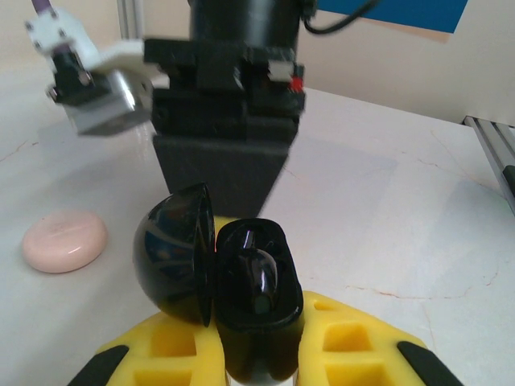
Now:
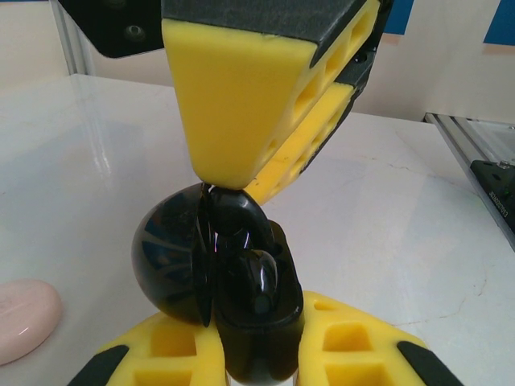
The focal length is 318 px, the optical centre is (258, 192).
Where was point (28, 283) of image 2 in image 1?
[82, 213]
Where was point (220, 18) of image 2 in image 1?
moved
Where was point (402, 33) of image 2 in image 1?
[452, 31]
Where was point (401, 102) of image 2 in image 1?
[442, 103]
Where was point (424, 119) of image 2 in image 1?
[463, 122]
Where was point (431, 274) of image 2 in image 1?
[443, 261]
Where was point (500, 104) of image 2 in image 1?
out of view
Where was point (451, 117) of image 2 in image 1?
[493, 123]
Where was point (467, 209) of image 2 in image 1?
[492, 210]
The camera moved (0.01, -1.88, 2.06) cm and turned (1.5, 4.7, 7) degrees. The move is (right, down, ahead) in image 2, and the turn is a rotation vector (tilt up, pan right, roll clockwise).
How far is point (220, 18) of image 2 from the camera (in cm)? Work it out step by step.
Match in image 1: it moved, so can't triangulate
Depth by eye ≈ 6.9 cm
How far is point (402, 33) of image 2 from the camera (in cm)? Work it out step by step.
Match in image 1: (452, 31)
Lens distortion: small
Without the rotation = (452, 31) rotated by (-1.5, -4.7, -7) degrees = (397, 28)
Parallax in x = 397 − 402 = -5 px, too small to triangulate
Depth by eye ≈ 53.4 cm
